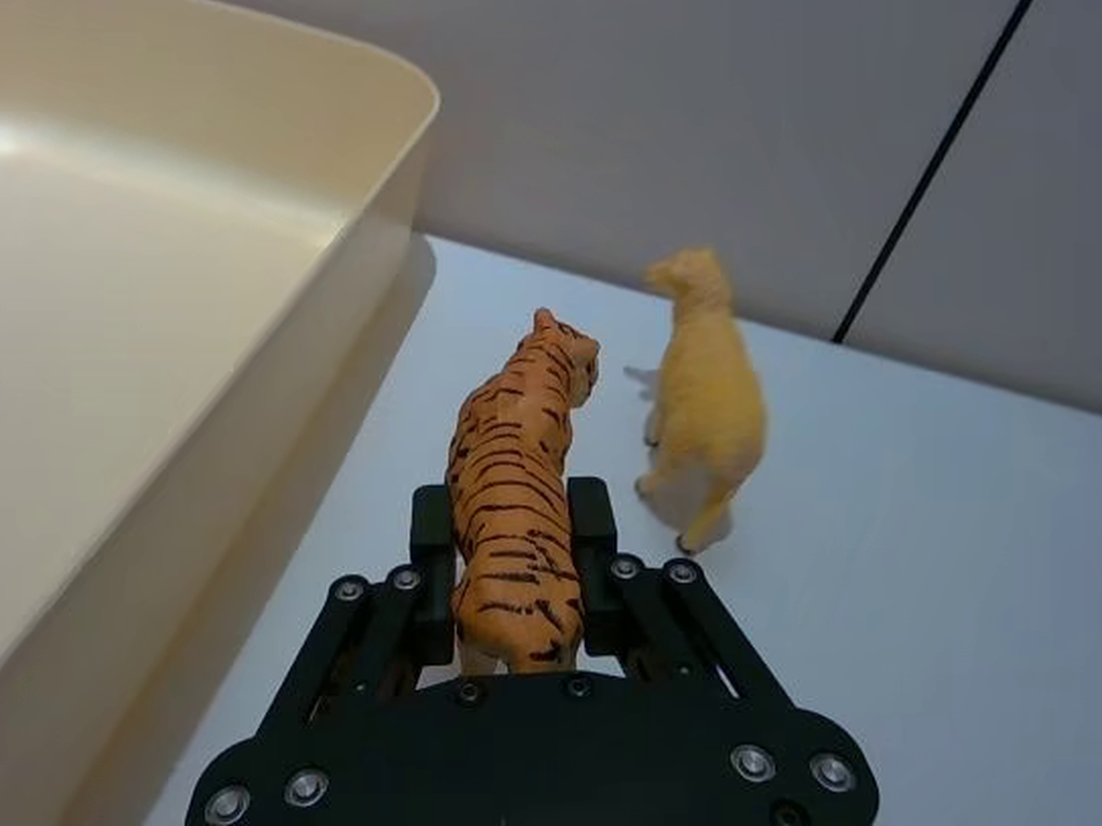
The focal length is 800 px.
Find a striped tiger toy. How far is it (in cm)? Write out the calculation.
Position in the image: (514, 514)
Opposite edges: (446, 488), (564, 495)
Size in pixels = √((564 − 446)² + (495 − 488)²) = 118 px
True size ≈ 2.4 cm
Distance = focal length × true size / size in pixels = 800 × 2.4 / 118 = 16.3 cm
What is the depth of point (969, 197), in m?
0.34
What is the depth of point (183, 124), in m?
0.35
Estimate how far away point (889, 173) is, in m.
0.34
